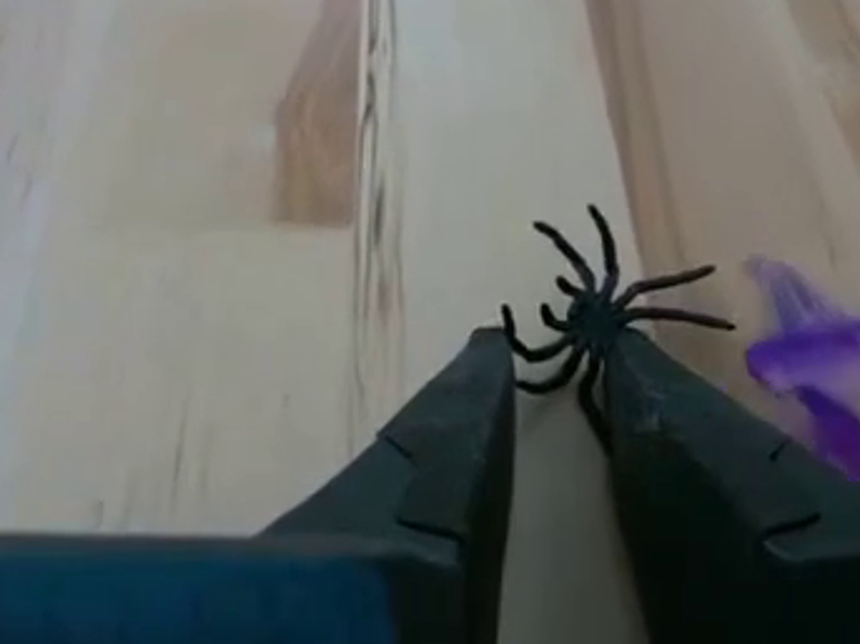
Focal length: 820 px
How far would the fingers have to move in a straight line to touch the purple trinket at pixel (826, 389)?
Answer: Close to 3.8 centimeters.
